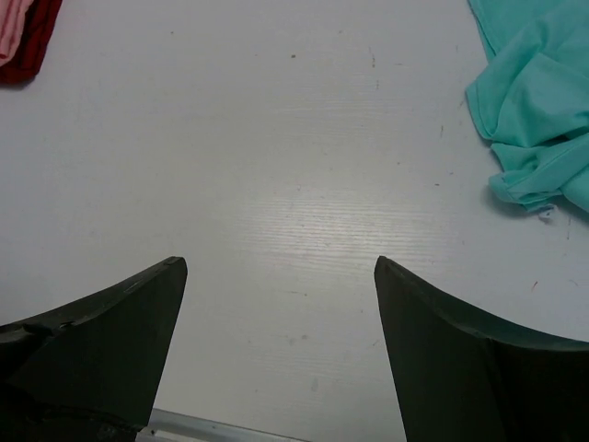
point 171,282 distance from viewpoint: 13 cm
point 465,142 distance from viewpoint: 43 cm
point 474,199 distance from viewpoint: 41 cm
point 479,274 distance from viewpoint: 39 cm
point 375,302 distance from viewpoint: 40 cm
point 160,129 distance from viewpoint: 52 cm
